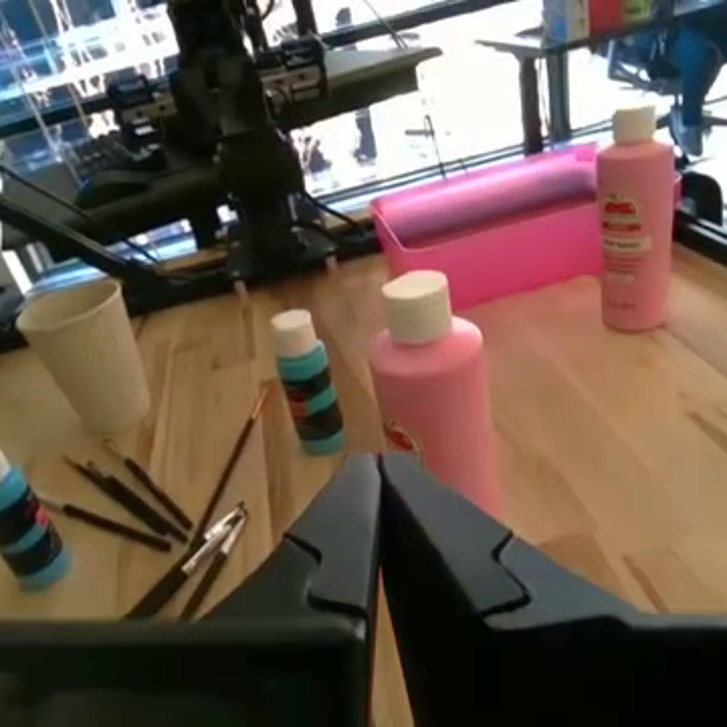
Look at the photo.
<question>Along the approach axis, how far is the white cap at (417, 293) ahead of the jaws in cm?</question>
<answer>16.2 centimetres</answer>
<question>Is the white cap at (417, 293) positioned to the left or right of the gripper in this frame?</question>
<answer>right</answer>
